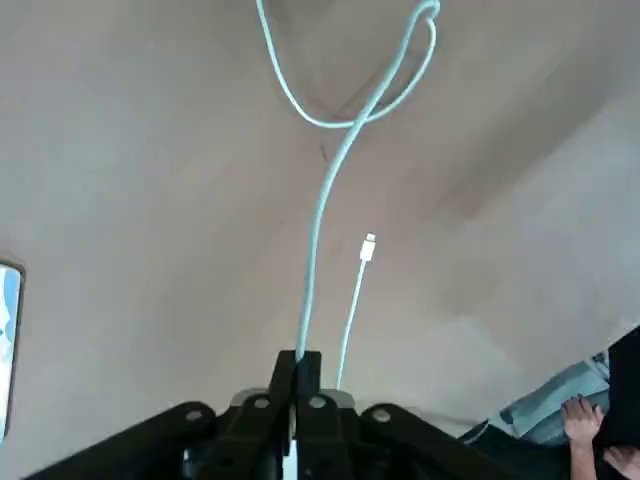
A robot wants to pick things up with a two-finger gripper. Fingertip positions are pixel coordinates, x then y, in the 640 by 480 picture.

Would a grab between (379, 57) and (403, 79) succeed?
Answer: Yes

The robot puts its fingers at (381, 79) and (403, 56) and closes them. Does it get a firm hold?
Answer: No

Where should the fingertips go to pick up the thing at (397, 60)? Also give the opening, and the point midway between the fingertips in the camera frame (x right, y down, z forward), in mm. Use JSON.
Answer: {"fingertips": [[381, 56], [403, 77]], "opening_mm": 28, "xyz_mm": [63, -158, 342]}

